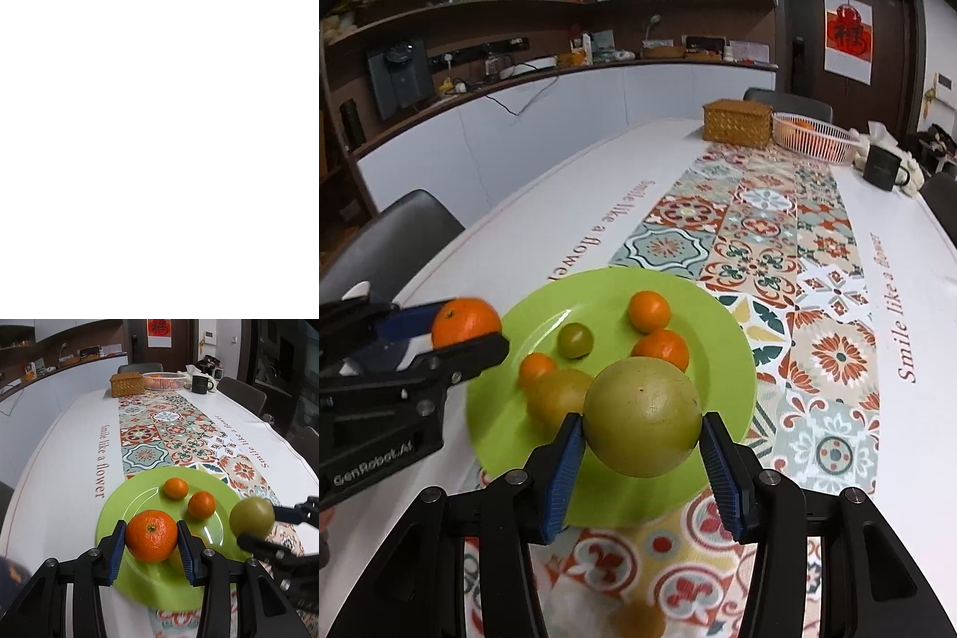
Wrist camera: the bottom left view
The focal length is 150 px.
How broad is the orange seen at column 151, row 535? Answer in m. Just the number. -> 0.038
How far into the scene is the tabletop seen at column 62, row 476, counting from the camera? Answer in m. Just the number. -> 0.287
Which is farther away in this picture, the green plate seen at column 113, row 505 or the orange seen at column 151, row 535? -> green plate
